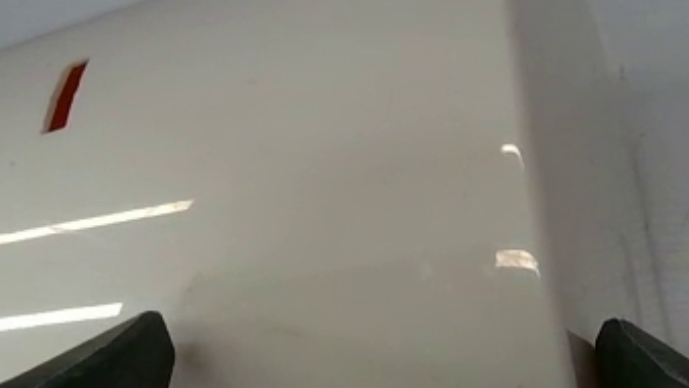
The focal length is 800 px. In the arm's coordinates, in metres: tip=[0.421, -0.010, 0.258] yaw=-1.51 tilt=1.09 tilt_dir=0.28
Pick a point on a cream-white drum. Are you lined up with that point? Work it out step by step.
Cream-white drum: pixel (336, 153)
Where the gripper would land if lowered vertically: (381, 334)
Gap right in the picture ~ -0.004 m
Gap up in the picture ~ 0.032 m
Picture right, in the arm's axes = (cos(yaw), sin(yaw)) = (cos(-1.51), sin(-1.51)) = (0.061, -0.998)
Picture up, in the arm's axes = (-sin(yaw), cos(yaw)) = (0.998, 0.061)
Move = gap right * picture right + gap up * picture up = -0.004 * (0.061, -0.998) + 0.032 * (0.998, 0.061) = (0.032, 0.006) m
Goal = tip + move = (0.421, -0.010) + (0.032, 0.006) = (0.453, -0.004) m
Length of the move = sqrt(0.032**2 + 0.006**2) = 0.033 m
Lined up (within 0.02 m)? 0.033 >= 0.02, so no
